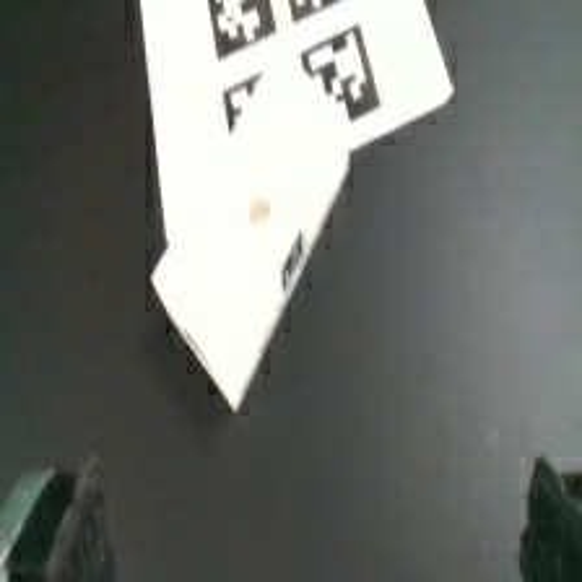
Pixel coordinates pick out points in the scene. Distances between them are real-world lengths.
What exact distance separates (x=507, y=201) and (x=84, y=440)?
0.922ft

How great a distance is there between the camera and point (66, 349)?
26.5cm

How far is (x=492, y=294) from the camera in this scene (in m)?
0.255

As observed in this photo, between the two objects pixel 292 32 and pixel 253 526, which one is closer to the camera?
pixel 253 526

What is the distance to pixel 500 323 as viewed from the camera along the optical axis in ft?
0.822

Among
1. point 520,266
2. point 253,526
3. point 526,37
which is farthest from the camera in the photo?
point 526,37

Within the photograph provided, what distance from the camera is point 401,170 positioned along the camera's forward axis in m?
0.282

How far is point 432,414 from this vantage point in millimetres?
239

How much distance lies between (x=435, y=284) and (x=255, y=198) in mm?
117

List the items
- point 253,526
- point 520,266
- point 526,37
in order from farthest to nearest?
point 526,37 > point 520,266 > point 253,526

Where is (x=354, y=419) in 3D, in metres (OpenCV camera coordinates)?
(0.035, 0.044, 0.242)

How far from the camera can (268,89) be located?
26.7cm

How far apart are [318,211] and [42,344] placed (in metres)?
0.185

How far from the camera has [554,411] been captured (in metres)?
0.235

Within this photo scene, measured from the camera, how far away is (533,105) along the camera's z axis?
288 mm

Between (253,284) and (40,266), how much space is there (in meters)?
0.158

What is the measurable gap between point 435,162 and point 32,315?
27.7 cm

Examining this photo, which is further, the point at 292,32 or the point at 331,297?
the point at 292,32

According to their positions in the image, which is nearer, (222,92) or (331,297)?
(331,297)

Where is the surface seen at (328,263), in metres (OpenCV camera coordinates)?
(0.022, -0.008, 0.269)

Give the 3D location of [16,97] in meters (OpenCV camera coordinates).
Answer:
(-0.218, -0.083, 0.321)

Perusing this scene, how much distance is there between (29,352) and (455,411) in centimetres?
26.7

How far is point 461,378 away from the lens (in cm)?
24.3
